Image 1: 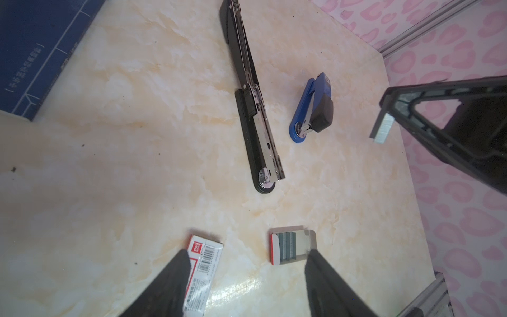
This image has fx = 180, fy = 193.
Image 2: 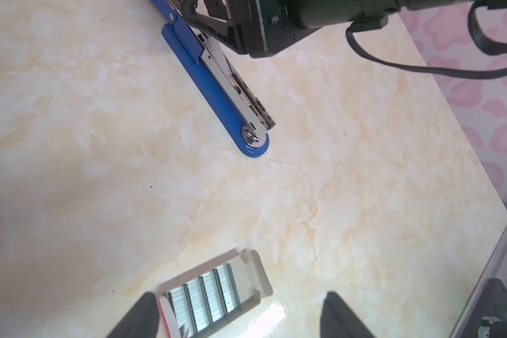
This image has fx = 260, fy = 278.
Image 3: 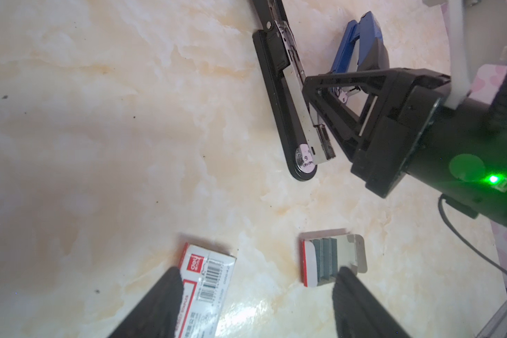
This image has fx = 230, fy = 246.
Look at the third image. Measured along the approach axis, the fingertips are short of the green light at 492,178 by 3.9 cm.
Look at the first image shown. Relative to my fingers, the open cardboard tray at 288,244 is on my right.
